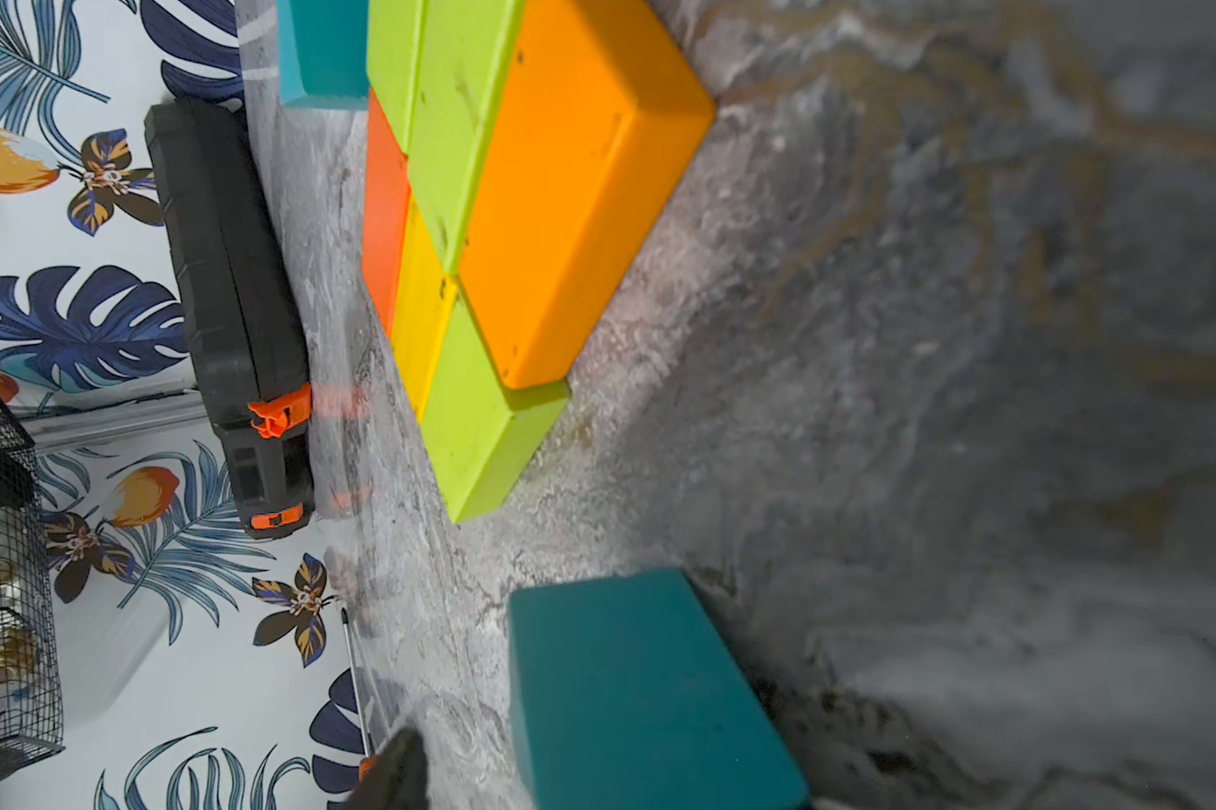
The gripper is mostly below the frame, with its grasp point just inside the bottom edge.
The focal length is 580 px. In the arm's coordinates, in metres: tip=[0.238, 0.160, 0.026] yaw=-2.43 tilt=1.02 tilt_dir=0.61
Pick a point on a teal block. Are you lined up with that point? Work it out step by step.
Teal block: at (638, 714)
Going straight down, the gripper lands at: (695, 698)
Offset right in the image ≈ 0.016 m (measured in the arm's xy plane; from this camera angle, the point appears left of the landing spot)
Offset up in the image ≈ 0.025 m (measured in the arm's xy plane; from this camera angle, the point appears below the landing spot)
Image right, in the arm's axes = (cos(yaw), sin(yaw)) = (cos(-2.43), sin(-2.43)) = (-0.757, -0.653)
Image up, in the arm's axes = (-sin(yaw), cos(yaw)) = (0.653, -0.757)
Move = offset right * image right + offset up * image up = 0.016 * (-0.757, -0.653) + 0.025 * (0.653, -0.757) = (0.004, -0.029) m
New position = tip + move = (0.238, 0.160) + (0.004, -0.029) = (0.242, 0.131) m
Length of the move = sqrt(0.004^2 + (-0.029)^2) = 0.029 m
Lined up (within 0.02 m)? 0.029 >= 0.02, so no
